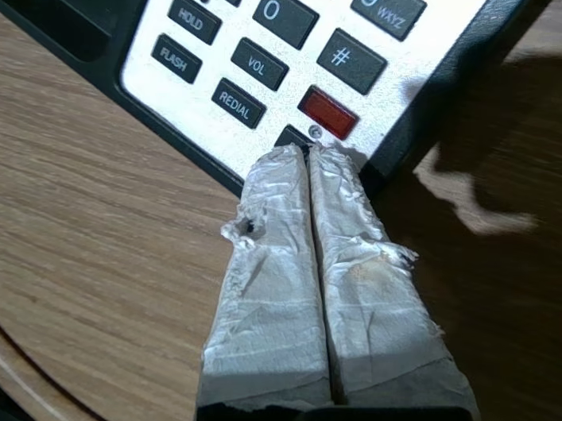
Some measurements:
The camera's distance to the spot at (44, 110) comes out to 187 mm.
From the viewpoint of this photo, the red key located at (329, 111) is 121 mm away.
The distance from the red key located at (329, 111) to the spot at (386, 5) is 26 mm.
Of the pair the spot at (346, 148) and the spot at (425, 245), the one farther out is the spot at (425, 245).
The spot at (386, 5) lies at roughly 107 mm from the camera.
